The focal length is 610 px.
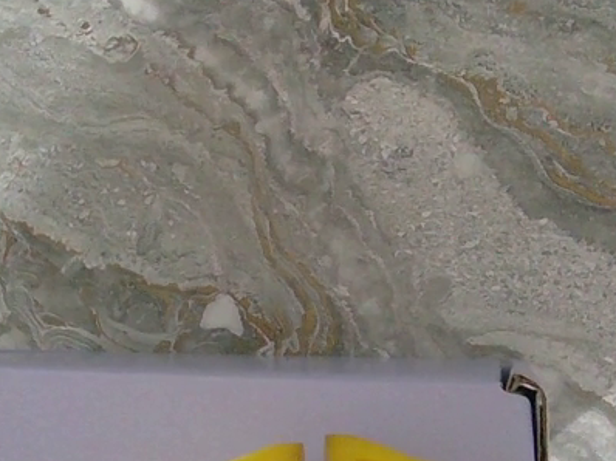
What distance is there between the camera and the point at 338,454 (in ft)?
0.275

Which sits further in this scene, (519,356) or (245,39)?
(245,39)

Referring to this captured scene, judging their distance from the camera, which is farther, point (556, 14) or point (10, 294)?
point (10, 294)

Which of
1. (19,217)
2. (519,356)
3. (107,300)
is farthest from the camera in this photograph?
(19,217)

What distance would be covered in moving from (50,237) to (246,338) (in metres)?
0.125

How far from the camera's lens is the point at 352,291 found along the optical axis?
0.261m

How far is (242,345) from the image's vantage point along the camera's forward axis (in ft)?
0.890

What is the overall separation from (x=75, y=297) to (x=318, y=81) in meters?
0.162

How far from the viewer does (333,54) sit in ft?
0.947

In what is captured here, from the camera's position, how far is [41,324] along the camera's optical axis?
307mm

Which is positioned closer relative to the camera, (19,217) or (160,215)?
(160,215)

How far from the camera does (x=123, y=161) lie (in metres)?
0.313

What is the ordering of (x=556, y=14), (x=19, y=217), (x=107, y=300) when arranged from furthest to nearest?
1. (x=19, y=217)
2. (x=107, y=300)
3. (x=556, y=14)

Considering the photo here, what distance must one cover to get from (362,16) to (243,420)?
0.226m

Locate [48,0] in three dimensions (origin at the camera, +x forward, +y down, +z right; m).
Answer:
(0.353, -0.134, -0.151)

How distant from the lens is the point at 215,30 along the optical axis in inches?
12.30

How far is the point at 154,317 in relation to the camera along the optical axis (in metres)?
0.288

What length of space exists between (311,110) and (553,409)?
0.542ft

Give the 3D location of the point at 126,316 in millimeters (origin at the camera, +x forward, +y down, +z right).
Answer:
(293, 42, -88)

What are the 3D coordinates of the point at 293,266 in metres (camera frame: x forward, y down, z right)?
(0.272, 0.016, -0.007)

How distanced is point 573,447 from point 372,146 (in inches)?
5.80

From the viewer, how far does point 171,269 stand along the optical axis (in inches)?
11.44
